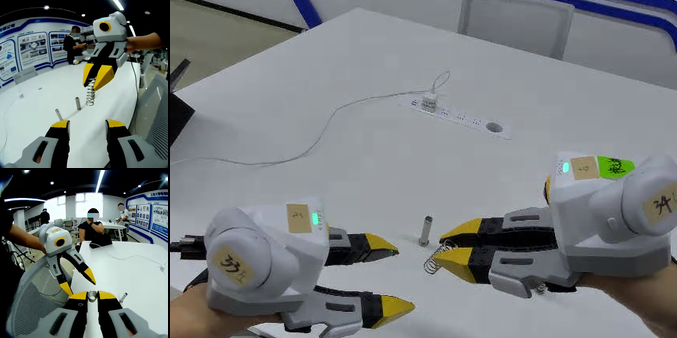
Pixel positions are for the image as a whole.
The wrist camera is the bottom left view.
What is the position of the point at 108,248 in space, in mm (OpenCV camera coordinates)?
(215, -51, 610)

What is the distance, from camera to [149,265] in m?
0.35

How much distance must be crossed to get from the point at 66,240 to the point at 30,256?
8.804 ft

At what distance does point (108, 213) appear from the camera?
12.492 feet

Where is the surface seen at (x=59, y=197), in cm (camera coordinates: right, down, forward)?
(-171.1, -363.4, 355.2)

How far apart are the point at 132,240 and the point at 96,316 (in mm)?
3902

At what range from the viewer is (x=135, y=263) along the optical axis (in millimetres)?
398

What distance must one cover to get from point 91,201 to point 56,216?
2399 millimetres

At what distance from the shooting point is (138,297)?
0.665ft

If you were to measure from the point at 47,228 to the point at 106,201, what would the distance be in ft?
15.51

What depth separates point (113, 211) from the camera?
366.8 cm

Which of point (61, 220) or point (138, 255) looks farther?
point (61, 220)

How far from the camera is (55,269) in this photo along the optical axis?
0.18 metres

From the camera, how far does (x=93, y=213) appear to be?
98.1 centimetres

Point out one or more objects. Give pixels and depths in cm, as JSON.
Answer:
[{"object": "spring", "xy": [92, 296], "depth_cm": 11.3}]

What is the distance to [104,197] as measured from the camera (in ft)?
10.99

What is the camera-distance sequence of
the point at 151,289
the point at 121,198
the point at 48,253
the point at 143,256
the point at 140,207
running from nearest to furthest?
1. the point at 48,253
2. the point at 151,289
3. the point at 143,256
4. the point at 140,207
5. the point at 121,198

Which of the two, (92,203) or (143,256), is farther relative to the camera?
(92,203)
